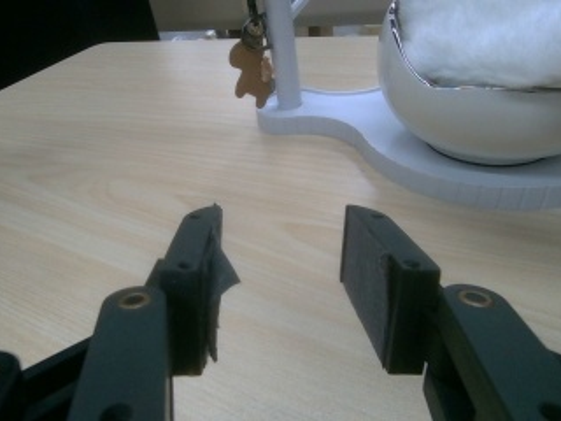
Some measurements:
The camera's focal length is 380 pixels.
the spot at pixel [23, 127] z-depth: 0.40 metres
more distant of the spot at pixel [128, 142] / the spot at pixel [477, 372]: the spot at pixel [128, 142]
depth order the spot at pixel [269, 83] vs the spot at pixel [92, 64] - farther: the spot at pixel [92, 64]
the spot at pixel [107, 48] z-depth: 0.61 metres
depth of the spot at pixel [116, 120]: 0.38 metres
